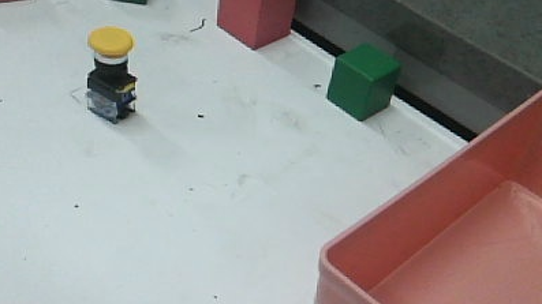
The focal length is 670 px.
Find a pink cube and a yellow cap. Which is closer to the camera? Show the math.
Pink cube: at (255, 2), depth ≈ 69.1 cm
Yellow cap: at (111, 41), depth ≈ 56.8 cm
Compare the depths: 56.8 < 69.1
Closer to the camera: yellow cap
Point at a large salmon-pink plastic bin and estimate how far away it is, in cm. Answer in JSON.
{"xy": [538, 256], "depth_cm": 57.0}
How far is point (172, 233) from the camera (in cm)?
53.5
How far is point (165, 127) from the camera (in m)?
0.624
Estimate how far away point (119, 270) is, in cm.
50.3
